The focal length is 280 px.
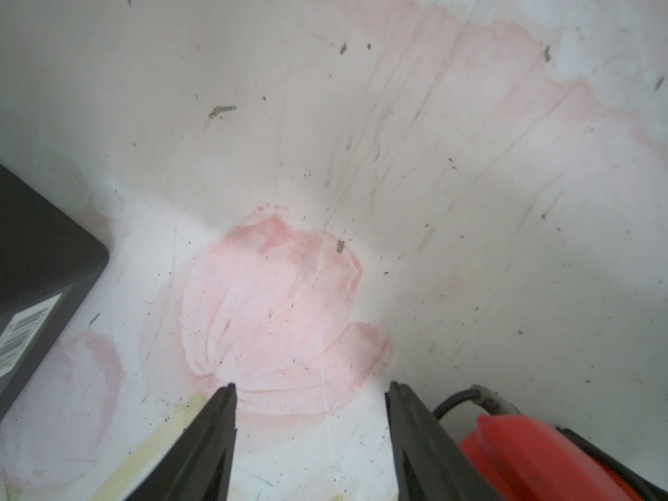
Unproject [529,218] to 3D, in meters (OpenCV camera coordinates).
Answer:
(0.100, -0.016, 0.152)

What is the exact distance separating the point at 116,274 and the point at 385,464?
0.593 feet

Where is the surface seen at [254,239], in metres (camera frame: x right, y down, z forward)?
(-0.041, -0.006, 0.141)

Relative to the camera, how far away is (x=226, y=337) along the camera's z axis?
0.488 feet

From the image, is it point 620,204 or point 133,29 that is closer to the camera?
point 133,29

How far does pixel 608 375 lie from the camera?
17.3 cm

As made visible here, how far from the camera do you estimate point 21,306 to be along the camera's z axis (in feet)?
0.290

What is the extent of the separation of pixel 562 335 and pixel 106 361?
0.821 ft

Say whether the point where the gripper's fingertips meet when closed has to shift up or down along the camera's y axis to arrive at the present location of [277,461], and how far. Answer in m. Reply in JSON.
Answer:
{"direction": "down", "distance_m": 0.067}

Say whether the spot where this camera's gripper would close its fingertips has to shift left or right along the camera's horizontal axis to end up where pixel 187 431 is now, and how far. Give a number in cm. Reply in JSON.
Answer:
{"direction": "left", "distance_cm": 3.1}

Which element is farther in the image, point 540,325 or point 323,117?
point 540,325

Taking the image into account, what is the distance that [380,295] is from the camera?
0.500 ft

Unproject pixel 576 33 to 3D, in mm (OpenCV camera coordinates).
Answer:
(113, -96, 138)

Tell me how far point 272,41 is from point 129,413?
0.648ft

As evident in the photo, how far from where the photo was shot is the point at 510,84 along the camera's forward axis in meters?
0.139

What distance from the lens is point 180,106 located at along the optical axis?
0.126 m

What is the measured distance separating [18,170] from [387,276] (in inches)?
7.43

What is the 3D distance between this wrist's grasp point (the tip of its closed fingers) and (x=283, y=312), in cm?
5.9

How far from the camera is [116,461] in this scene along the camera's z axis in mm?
156

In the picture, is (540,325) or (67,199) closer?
(67,199)

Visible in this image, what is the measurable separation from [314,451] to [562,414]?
0.145 m

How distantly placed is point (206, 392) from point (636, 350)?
0.241m

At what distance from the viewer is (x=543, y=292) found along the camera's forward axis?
0.527ft

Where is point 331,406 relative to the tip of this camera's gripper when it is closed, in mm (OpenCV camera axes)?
(5, 34, 65)

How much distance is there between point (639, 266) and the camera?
163 mm
